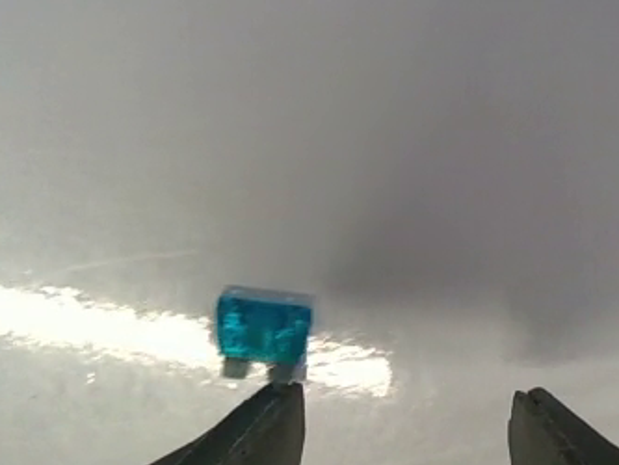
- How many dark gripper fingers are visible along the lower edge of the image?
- Two gripper fingers.
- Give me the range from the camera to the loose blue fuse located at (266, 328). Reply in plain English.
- Maybe 149 mm.
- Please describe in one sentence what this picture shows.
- A small, translucent blue object with two short prongs, resembling a blade fuse, rests on a shiny grey surface, with the dark tips of a gripper visible at the bottom of the image.
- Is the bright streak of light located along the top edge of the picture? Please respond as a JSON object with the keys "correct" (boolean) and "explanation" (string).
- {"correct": false, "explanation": "The bright streak of light is not along the top edge; it extends from the left side across the lower part of the picture."}
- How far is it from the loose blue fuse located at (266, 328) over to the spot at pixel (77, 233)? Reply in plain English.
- 39 mm or so.
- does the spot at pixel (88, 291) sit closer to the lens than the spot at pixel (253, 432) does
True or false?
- false
